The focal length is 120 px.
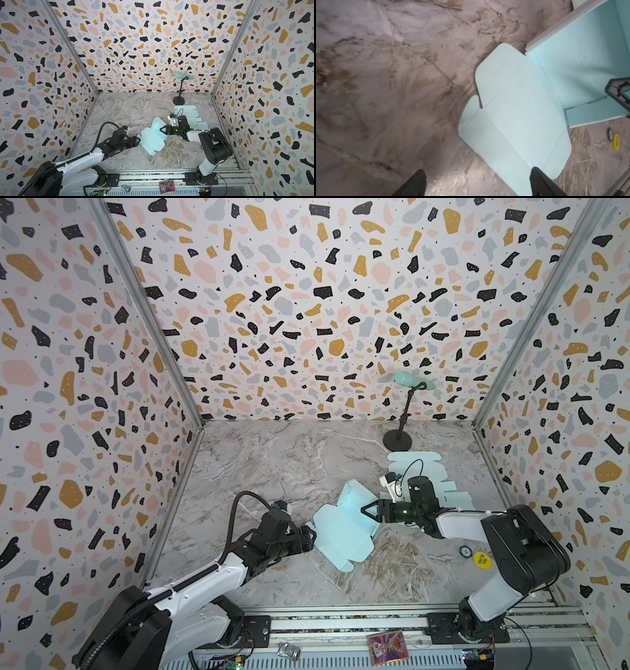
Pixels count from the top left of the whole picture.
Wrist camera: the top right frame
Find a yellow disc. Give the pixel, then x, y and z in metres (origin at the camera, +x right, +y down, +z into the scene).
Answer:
(616, 142), at (0.454, 0.132, 0.371)

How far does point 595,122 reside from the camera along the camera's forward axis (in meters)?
0.20

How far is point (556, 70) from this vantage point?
20.7 cm

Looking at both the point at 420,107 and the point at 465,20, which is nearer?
the point at 420,107

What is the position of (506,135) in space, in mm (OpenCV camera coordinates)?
(44, 48, 162)

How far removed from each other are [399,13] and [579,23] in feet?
0.70

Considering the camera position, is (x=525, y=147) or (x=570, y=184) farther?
(x=570, y=184)

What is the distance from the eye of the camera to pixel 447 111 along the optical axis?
13.1cm

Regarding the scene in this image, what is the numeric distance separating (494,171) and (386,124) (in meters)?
0.13

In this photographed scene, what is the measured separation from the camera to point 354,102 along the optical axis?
98 mm

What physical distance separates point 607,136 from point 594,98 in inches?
10.05

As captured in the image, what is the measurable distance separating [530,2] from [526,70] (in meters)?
0.12

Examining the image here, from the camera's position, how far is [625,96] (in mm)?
148

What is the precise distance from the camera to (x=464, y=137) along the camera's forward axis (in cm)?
13.6

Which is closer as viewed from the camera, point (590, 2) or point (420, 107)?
point (420, 107)

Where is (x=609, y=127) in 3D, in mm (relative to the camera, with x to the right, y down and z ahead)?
(413, 84, 359)

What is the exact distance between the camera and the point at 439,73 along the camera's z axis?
132 millimetres

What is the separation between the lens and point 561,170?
0.21 metres
